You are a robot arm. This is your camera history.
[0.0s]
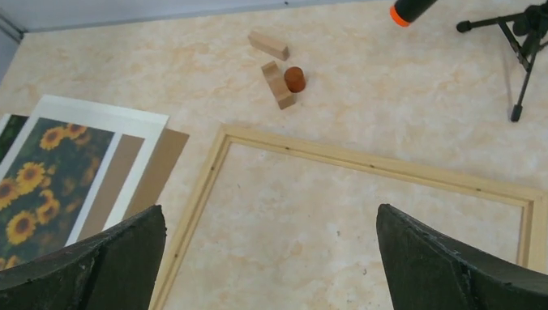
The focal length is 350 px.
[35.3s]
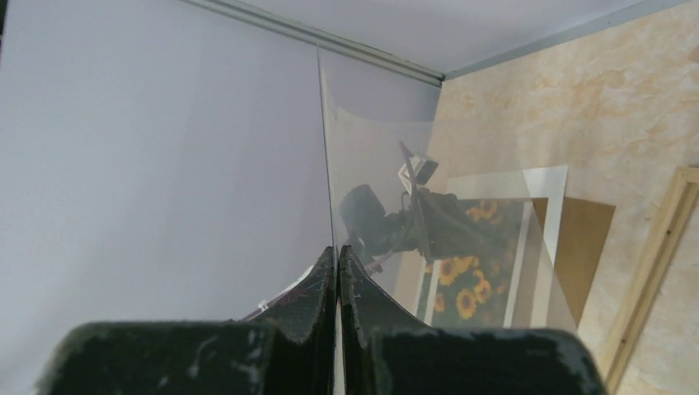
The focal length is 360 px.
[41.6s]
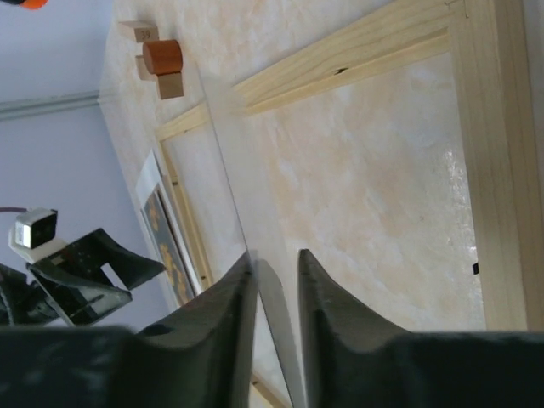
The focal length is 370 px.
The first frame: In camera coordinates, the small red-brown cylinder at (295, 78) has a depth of 53.1 cm.
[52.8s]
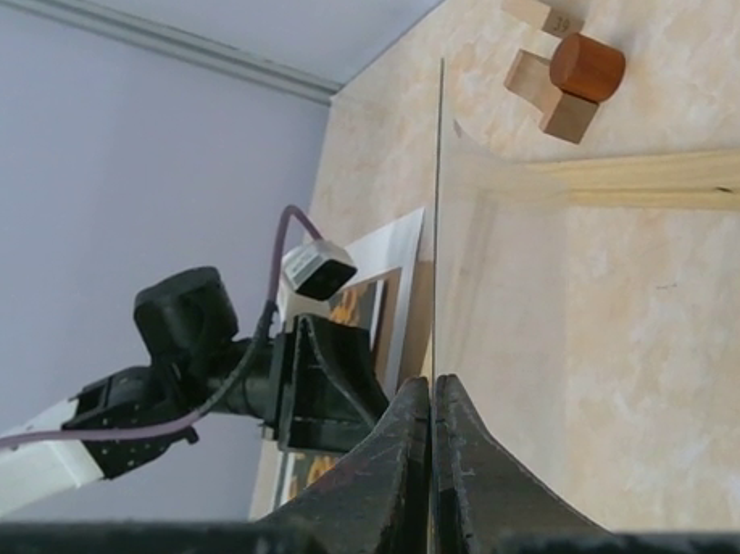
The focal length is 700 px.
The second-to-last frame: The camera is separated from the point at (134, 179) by 84.1 cm.
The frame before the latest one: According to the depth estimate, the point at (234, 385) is 9.4 cm from the camera.
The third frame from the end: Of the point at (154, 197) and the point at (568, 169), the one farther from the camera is the point at (154, 197).
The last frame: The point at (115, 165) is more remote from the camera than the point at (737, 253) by 71.8 cm.
